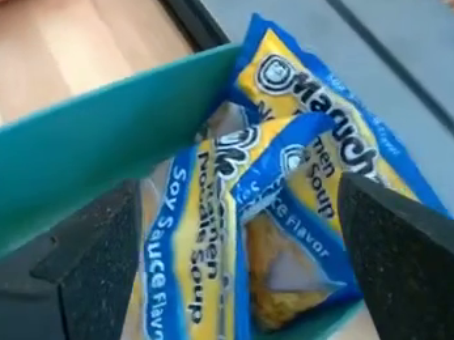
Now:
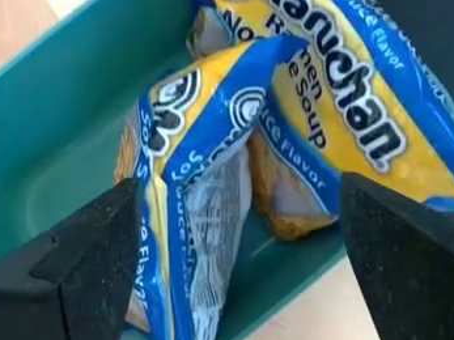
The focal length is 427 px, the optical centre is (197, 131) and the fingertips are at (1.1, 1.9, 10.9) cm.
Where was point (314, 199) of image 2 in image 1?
[316, 269]
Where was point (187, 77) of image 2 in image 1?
[248, 130]
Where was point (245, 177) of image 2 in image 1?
[245, 252]
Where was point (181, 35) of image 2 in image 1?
[188, 132]
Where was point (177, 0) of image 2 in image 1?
[195, 102]
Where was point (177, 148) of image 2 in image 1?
[243, 175]
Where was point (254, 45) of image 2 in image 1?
[299, 117]
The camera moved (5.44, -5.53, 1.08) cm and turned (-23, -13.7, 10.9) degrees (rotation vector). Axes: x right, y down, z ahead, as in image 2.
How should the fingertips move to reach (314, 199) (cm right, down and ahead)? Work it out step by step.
Match in image 1: (316, 269)
Lens distortion: small
Without the rotation = (316, 269) rotated by (23, 13.7, -10.9) degrees = (440, 61)
Shift in y = 61 - 199 = -138 px
Pixels from centre = 61 - 131 = -70 px
Depth = (focal length * move down - pixels from centre * move ahead) / shift = (427 * (-5.53) - (-70) * 1.08) / (-138) = (-2361.31 - (-75.6)) / (-138) = -2285.71 / (-138) = 16.6 cm
Right of the camera = (x - centre x) * depth / focal length = (314 - 197) * 16.6 / 427 = 4.5 cm
Down from the camera = (y - centre y) * depth / focal length = (199 - 131) * 16.6 / 427 = 2.6 cm
From the fingertips = (right, down, depth) - fingertips = (4.5, 2.6, 16.6) - (1.1, 1.9, 10.9) = (3.4, 0.7, 5.7) cm
Would the fingertips close on that exact spot? no
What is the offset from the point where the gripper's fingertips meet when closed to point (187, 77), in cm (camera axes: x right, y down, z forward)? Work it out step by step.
Match in image 1: (248, 130)
Lens distortion: small
Without the rotation = (248, 130) rotated by (23, 13.7, -10.9) degrees = (348, -80)
Shift in x = 348 - 187 = 161 px
Pixels from centre = 348 - 197 = 151 px
Depth = (focal length * move right - pixels from centre * move ahead) / shift = (427 * 5.44 - 151 * 1.08) / 161 = (2322.88 - 163.08) / 161 = 2159.8 / 161 = 13.4 cm
Right of the camera = (x - centre x) * depth / focal length = (187 - 197) * 13.4 / 427 = -0.3 cm
Down from the camera = (y - centre y) * depth / focal length = (77 - 131) * 13.4 / 427 = -1.7 cm
From the fingertips = (right, down, depth) - fingertips = (-0.3, -1.7, 13.4) - (1.1, 1.9, 10.9) = (-1.4, -3.6, 2.5) cm
Would the fingertips close on that exact spot? no
